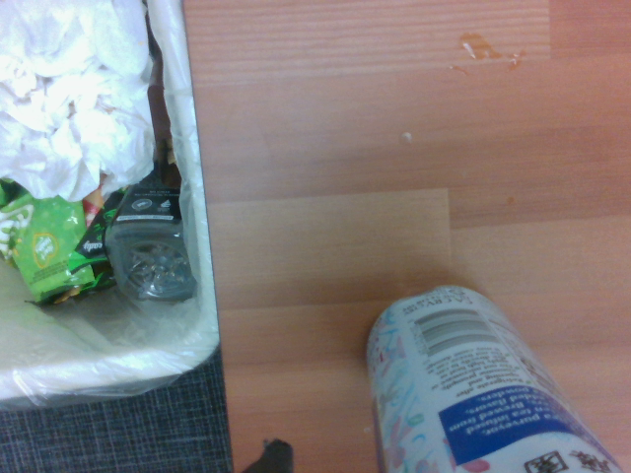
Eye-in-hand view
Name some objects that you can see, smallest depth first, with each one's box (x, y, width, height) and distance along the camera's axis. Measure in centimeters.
- white plastic bin liner: [0, 0, 219, 409]; 33.8 cm
- green snack wrapper: [68, 190, 57, 84]; 37.9 cm
- clear plastic container: [105, 175, 90, 126]; 38.0 cm
- crumpled white tissue: [0, 0, 154, 201]; 39.4 cm
- green snack wrapper: [12, 197, 82, 106]; 40.0 cm

